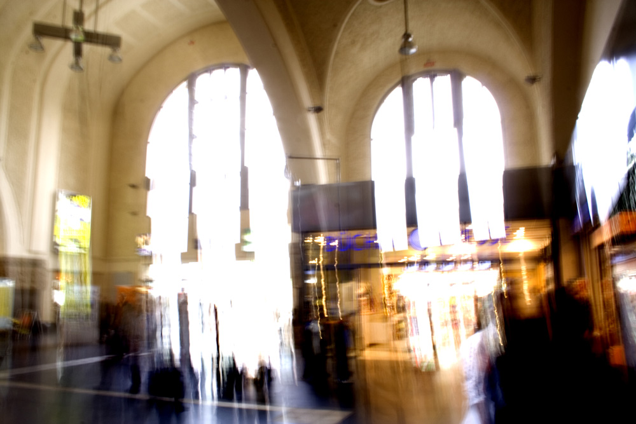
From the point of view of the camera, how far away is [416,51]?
8883 mm

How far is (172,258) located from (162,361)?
521 centimetres

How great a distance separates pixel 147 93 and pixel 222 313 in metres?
5.46

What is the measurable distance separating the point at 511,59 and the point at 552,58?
1.56m

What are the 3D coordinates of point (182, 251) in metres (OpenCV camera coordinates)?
(-3.23, 0.94, 11.06)

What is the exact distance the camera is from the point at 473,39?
8.24m

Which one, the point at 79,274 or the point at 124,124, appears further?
the point at 79,274

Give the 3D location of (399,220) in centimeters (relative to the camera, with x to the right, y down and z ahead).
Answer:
(139, 14, 791)

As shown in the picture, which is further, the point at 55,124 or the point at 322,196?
the point at 55,124

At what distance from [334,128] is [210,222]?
5482 millimetres

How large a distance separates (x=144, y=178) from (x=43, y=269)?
330 centimetres

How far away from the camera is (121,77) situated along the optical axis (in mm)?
11359

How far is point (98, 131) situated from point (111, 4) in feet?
9.41

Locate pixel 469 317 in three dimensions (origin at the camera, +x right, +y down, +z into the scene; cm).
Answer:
(333, 233, 1021)

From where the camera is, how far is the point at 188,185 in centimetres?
1196

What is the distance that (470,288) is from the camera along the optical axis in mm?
9148

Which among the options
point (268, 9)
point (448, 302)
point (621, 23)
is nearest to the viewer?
point (621, 23)

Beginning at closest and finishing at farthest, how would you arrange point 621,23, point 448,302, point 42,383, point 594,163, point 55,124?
point 621,23 < point 594,163 < point 42,383 < point 448,302 < point 55,124

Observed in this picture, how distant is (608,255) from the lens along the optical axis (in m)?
4.61

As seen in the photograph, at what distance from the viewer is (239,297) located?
1090 cm

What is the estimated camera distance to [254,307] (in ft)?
34.0

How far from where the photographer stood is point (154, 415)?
4168 mm

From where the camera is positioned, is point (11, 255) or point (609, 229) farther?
point (11, 255)
